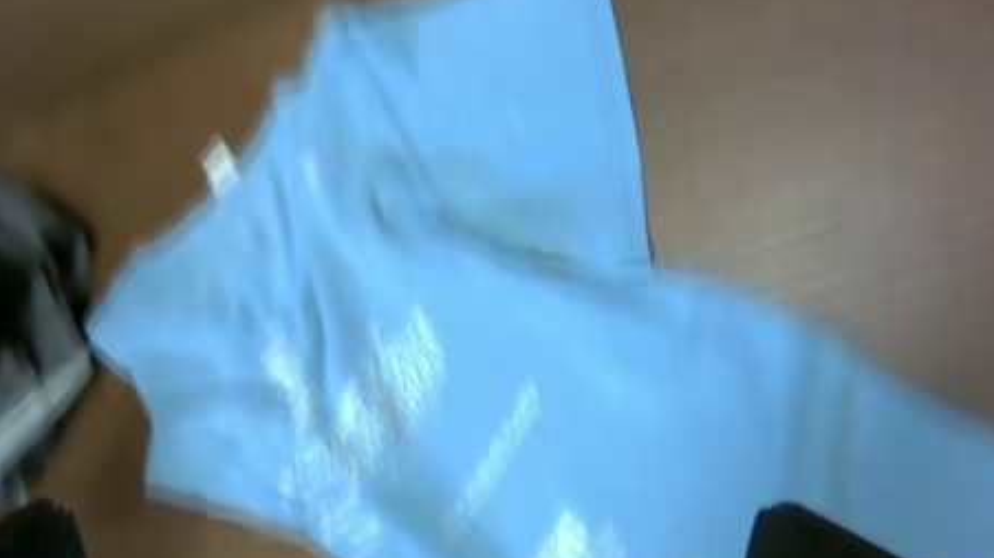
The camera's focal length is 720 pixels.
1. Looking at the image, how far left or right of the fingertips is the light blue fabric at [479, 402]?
right by 3.8 centimeters
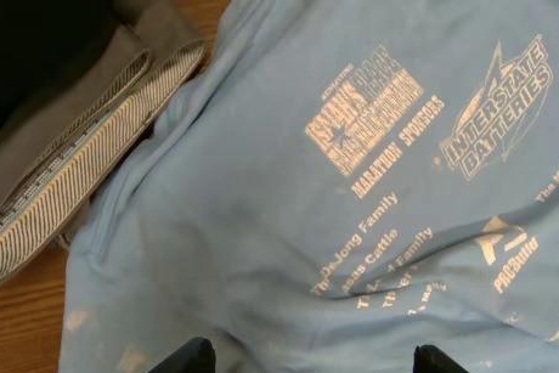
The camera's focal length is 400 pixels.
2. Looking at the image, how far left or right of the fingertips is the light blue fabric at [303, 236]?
left by 1.0 centimeters
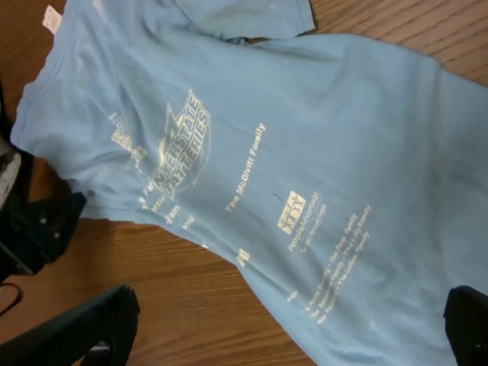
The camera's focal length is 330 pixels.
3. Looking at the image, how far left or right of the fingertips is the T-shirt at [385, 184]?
right by 8.1 centimeters
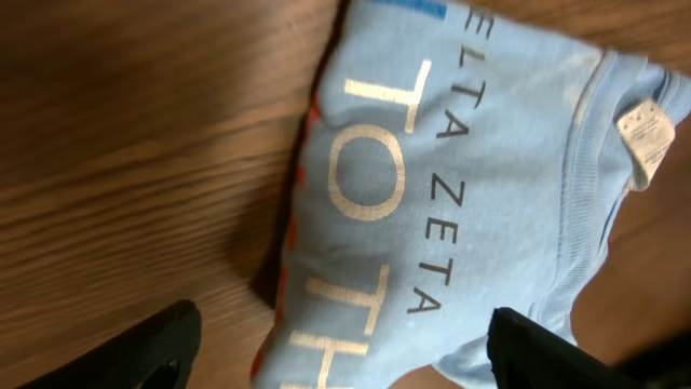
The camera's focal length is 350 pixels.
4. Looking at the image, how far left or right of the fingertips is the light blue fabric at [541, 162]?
right by 9.0 centimeters
